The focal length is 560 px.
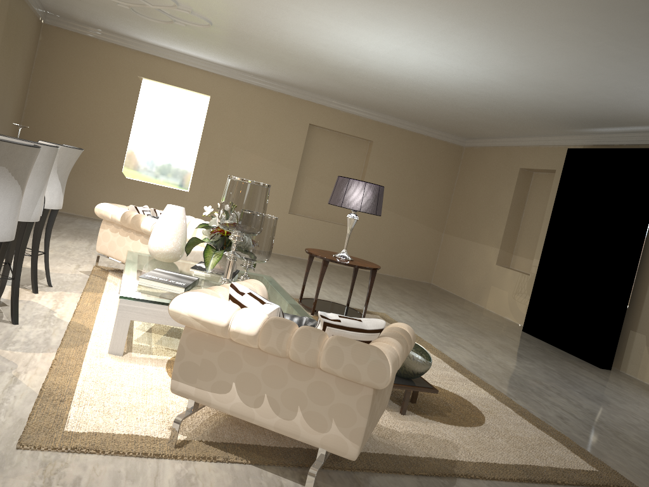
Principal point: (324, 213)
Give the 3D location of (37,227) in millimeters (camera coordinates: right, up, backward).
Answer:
(-1778, -86, -3479)

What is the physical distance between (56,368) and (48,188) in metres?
1.42

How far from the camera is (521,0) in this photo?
3257 millimetres

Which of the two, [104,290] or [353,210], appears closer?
[104,290]

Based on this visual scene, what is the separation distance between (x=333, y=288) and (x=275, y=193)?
2.22 metres

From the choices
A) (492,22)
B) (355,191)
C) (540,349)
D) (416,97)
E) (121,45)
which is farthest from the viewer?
(121,45)

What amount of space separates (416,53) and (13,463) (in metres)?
4.17

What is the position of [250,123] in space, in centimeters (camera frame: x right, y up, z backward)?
(-104, 126, -783)

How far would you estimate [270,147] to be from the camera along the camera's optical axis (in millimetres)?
7956

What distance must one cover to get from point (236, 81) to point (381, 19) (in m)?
3.91

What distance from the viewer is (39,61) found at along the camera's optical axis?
22.8 ft

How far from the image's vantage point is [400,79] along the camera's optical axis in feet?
19.4

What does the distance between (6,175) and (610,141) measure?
231 inches

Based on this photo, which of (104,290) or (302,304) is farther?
(302,304)

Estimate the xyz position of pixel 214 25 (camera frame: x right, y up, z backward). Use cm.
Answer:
(-108, 185, -553)

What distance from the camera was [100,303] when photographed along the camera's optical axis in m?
3.55

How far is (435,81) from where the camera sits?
5654 millimetres

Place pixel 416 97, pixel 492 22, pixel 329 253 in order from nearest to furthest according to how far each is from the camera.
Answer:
pixel 492 22 < pixel 329 253 < pixel 416 97

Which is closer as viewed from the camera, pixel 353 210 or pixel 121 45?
pixel 353 210

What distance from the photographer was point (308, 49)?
18.3 feet

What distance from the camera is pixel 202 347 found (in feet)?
6.77

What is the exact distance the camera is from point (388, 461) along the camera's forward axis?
2285mm

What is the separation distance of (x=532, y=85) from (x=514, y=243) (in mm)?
3159
